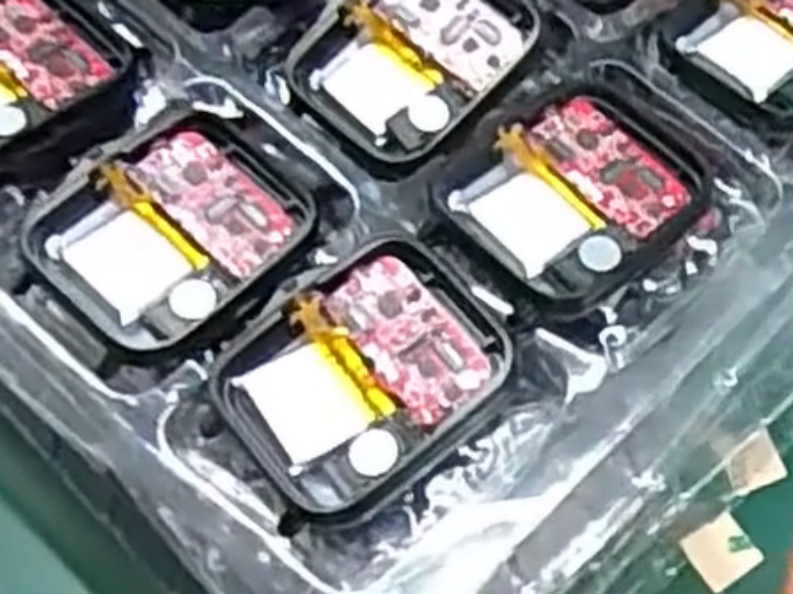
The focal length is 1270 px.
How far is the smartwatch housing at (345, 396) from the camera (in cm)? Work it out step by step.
Edges: (257, 468), (464, 292)
Actual size ≈ 4.4 cm
Size in the image = √((464 - 257)² + (468 - 292)²) = 272 px
Depth = focal length × actual size / size in the image = 1270 × 4.4 / 272 = 20.5 cm
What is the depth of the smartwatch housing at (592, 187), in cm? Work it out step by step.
Edges: (645, 111), (499, 275)
Actual size ≈ 3.9 cm
Size in the image = √((645 - 499)² + (275 - 111)²) = 220 px
Depth = focal length × actual size / size in the image = 1270 × 3.9 / 220 = 22.5 cm
